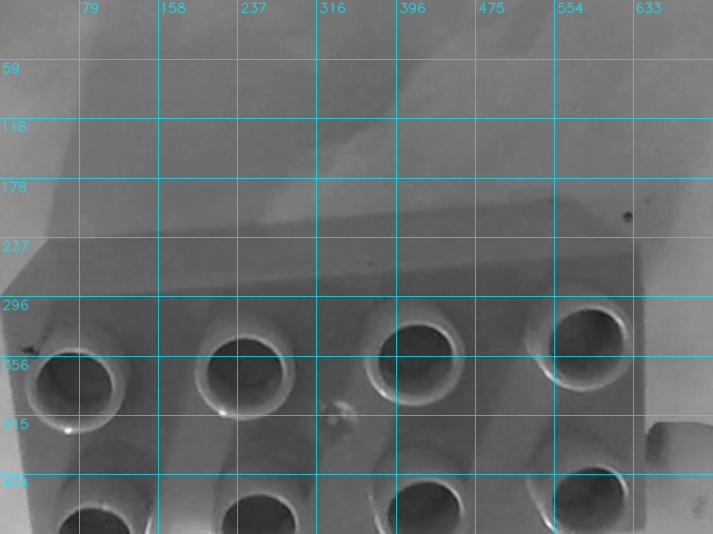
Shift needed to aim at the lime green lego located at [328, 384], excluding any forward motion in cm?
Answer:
0.7 centimeters to the right, then 1.6 centimeters up
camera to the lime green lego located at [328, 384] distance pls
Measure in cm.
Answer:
8.1 centimeters
